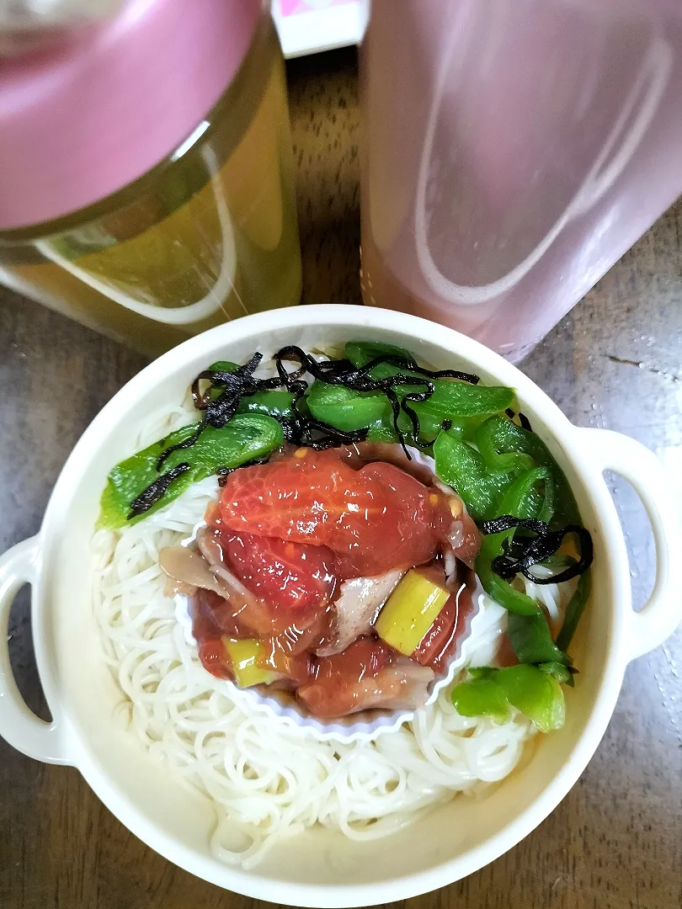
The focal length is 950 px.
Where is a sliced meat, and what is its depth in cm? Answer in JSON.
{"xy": [365, 688], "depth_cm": 23.8}
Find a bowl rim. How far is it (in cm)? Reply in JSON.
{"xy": [591, 722], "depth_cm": 22.4}
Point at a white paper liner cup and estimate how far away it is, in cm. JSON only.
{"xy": [365, 717], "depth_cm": 24.7}
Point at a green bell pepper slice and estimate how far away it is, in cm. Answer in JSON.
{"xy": [197, 455], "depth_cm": 24.6}
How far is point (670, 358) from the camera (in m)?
0.286
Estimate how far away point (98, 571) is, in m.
0.259
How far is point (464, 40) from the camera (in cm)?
15.7
